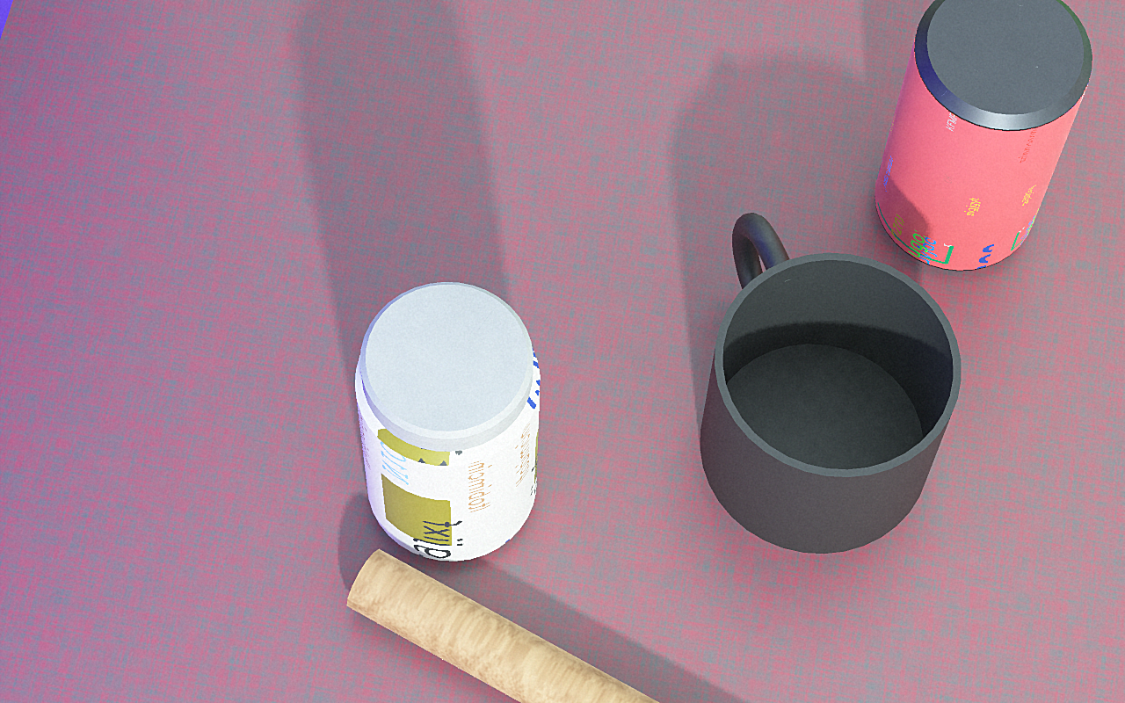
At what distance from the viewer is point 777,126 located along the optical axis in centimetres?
109.2

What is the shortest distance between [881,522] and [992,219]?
0.128 meters

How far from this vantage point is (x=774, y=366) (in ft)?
3.415

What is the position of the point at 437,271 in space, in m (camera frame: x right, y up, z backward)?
(-0.051, 0.032, -1.060)

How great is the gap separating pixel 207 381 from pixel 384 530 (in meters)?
0.097

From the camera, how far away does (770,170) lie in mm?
1083

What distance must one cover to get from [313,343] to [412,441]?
5.86 inches

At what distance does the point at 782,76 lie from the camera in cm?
110.3

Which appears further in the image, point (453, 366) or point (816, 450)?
point (816, 450)

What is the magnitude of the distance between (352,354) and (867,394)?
205 millimetres

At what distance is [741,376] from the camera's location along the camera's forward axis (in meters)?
1.039

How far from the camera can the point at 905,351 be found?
1.014m

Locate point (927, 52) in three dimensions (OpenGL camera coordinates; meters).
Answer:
(0.134, 0.110, -0.966)

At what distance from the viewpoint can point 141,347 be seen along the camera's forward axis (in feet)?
3.422

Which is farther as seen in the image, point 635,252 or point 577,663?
point 635,252

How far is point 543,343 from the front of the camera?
104.8 centimetres

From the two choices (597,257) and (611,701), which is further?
(597,257)
